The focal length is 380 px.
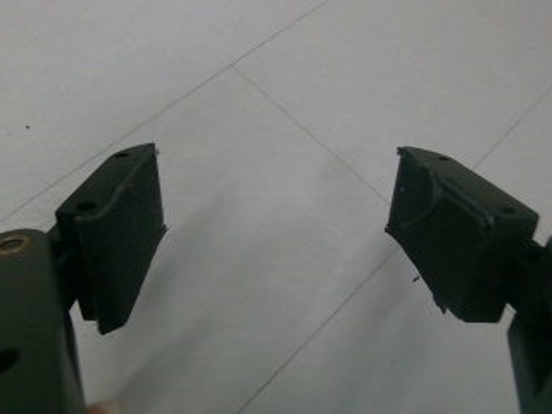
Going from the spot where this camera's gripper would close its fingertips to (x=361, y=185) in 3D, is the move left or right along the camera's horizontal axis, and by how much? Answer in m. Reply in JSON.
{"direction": "right", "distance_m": 0.031}

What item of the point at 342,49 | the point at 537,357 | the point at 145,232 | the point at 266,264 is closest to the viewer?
the point at 537,357

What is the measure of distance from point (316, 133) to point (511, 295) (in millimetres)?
81

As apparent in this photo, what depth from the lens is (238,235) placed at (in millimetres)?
119

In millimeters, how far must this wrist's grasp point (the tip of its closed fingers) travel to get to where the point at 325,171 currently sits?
31

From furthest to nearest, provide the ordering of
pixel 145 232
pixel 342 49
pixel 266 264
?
1. pixel 342 49
2. pixel 266 264
3. pixel 145 232

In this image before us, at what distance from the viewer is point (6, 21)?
5.85 inches

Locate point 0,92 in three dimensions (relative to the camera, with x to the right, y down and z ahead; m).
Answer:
(-0.104, -0.043, 0.134)

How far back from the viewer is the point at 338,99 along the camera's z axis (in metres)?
0.144

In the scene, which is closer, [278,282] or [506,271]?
[506,271]

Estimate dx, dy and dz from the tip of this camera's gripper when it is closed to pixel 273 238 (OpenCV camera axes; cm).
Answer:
(0.1, 1.5, 1.2)

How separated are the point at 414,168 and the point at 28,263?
0.088 m

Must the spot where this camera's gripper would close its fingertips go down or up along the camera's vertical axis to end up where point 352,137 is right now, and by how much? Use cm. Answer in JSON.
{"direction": "up", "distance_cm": 2.1}

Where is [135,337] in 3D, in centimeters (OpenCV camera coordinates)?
(-4.0, 3.7, 10.4)

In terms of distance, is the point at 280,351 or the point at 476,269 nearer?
the point at 476,269

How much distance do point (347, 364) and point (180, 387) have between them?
0.153 feet

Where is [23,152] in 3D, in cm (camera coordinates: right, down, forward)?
(-8.8, -1.9, 12.5)

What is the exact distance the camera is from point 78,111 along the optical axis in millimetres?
133

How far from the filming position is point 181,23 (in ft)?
0.507

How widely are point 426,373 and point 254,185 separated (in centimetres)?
7.6

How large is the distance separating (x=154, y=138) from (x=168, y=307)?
0.060 metres

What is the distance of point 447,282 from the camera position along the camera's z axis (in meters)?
0.088

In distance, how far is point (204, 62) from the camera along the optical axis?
0.147 meters

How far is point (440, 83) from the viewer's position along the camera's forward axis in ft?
0.494

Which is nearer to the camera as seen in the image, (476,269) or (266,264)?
(476,269)

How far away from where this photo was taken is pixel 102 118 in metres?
0.133
